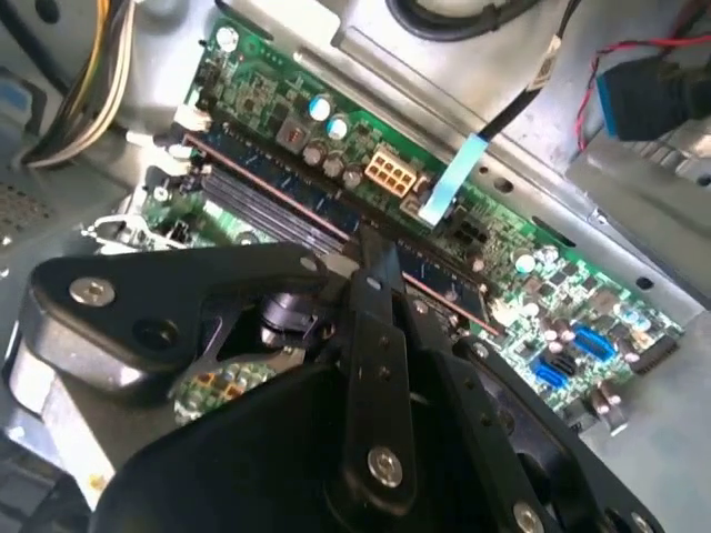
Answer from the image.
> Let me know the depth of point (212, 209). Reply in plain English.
Point (212, 209) appears at a camera distance of 7.8 inches.
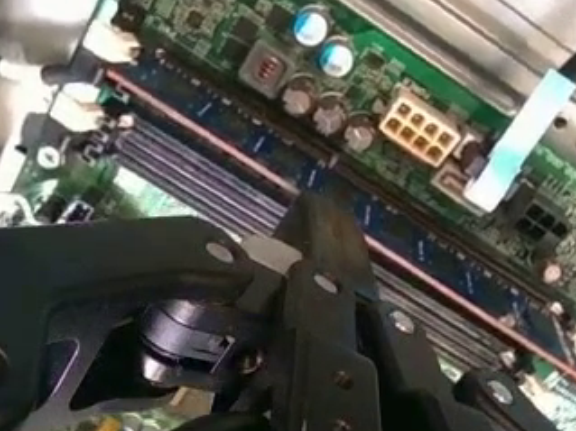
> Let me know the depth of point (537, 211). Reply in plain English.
Point (537, 211) appears at a camera distance of 7.3 inches.
